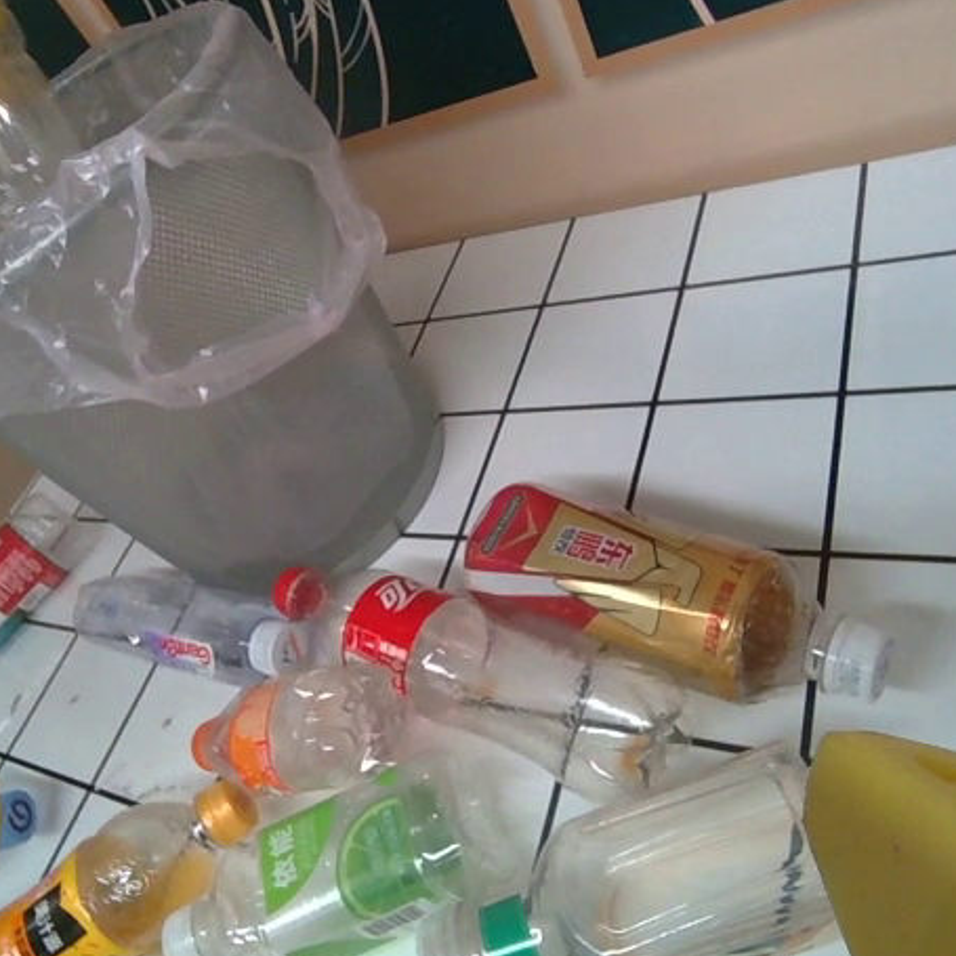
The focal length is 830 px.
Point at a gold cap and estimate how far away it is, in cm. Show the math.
Location: (227, 814)
Endpoints: (206, 831), (244, 792)
Size in pixels = sqrt((244 - 206)^2 + (831 - 792)^2) = 54 px
True size ≈ 2.6 cm
Distance = focal length * true size / size in pixels = 830 * 2.6 / 54 = 40.0 cm
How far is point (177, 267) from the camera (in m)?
0.351
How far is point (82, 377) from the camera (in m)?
0.345
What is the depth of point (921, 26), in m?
0.471
